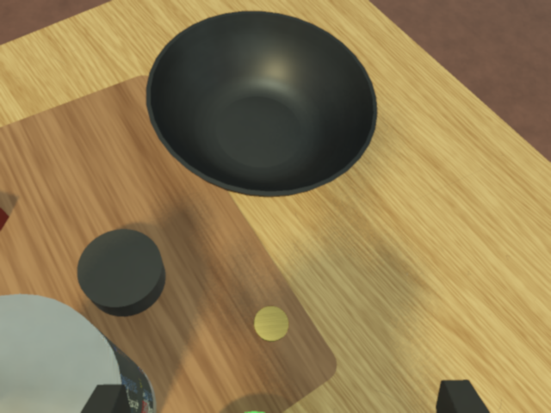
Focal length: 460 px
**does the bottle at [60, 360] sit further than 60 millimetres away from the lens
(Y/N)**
Y.

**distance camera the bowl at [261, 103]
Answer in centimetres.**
About 36.7 centimetres.

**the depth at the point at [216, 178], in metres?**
Looks like 0.310 metres.

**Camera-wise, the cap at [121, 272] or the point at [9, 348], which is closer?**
The point at [9, 348] is in front.

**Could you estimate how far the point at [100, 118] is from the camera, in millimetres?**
348 millimetres, roughly.

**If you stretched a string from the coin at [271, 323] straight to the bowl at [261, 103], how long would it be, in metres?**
Around 0.173 metres, point to point.

